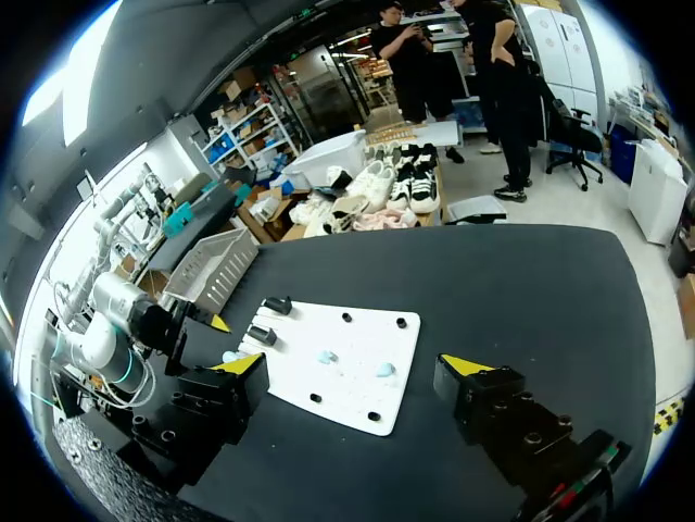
At what distance from the camera does pixel (438, 342) appear? Use centimetres. No need to be exact. Answer in JSON.
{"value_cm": 26}
Along the viewing direction, how far away is pixel (326, 419)? Use centimetres. No need to be exact. Answer in JSON.
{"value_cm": 24}
Say how far pixel (326, 419) is from pixel (438, 342). Use centimetres. No need to be exact. Answer in JSON.
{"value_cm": 17}
Assess if pixel (464, 159) is at a larger distance from the camera than pixel (268, 363). Answer in JSON.
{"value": true}
From where the camera stands, is pixel (417, 358) or pixel (442, 404) closer? Answer in JSON.
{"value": "pixel (442, 404)"}
